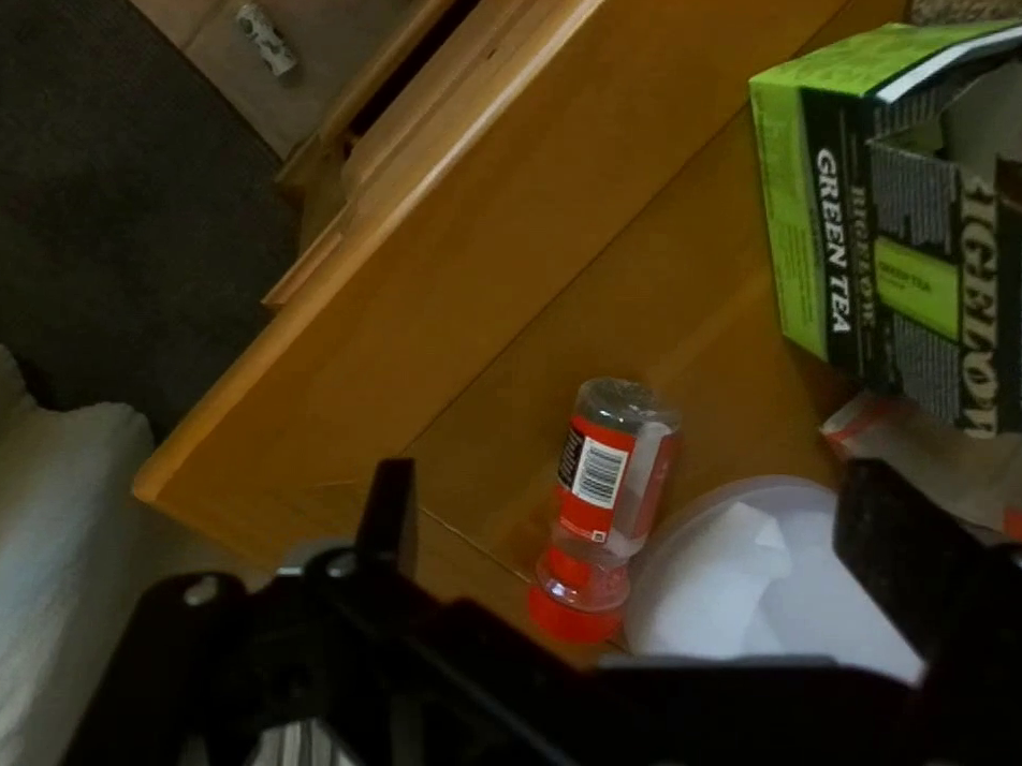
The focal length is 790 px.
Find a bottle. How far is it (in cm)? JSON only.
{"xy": [623, 429], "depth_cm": 36.3}
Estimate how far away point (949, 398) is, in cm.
28.7
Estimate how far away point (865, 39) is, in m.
0.333
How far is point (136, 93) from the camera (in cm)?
106.5
